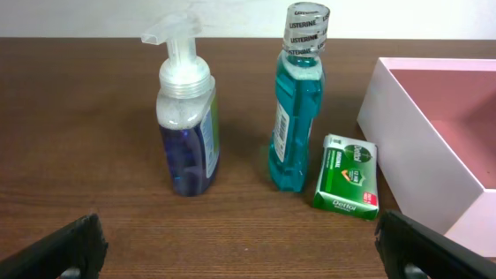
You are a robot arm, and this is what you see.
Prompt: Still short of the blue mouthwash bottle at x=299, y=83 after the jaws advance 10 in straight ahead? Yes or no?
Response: no

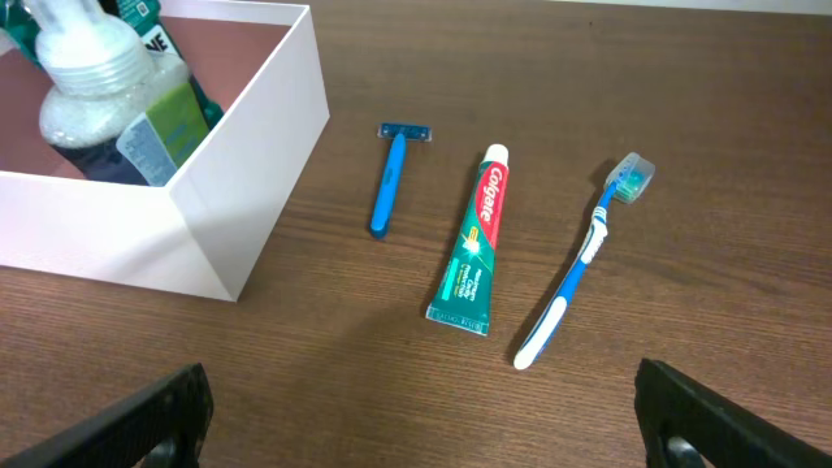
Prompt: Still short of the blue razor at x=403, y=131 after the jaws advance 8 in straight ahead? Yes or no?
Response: yes

